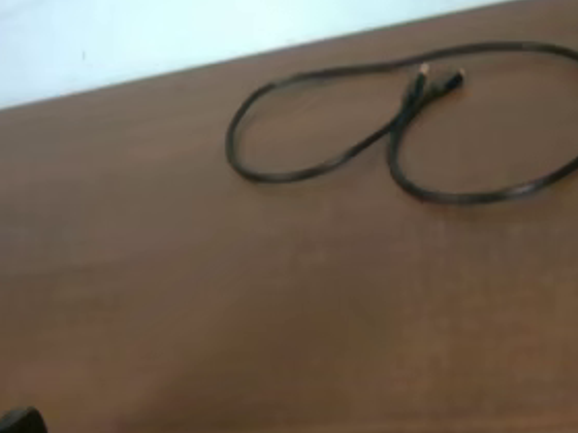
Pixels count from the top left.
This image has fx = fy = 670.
Seen from the camera, the spot at (91, 163) lies further off than the spot at (550, 355) by about 27.4 cm.
From the spot at (269, 260) to the spot at (550, 355) it is 17.4 cm.
The depth of the spot at (521, 21) minus the depth of the spot at (190, 306) comes out to 12.4 cm.
The spot at (269, 260) appears at a camera distance of 40.1 cm.
Between the spot at (193, 83) and the spot at (271, 201), the more distant from the lens is the spot at (193, 83).
